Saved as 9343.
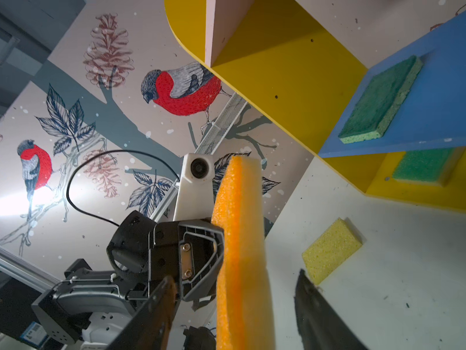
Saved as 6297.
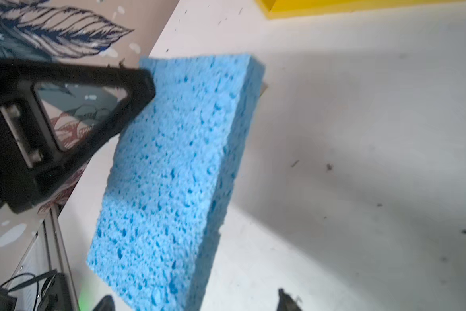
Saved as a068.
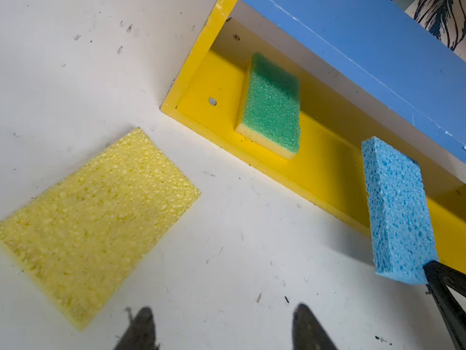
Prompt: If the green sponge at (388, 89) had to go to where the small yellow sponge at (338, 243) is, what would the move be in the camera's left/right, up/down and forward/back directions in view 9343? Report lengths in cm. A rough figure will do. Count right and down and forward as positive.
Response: -1, 24, 12

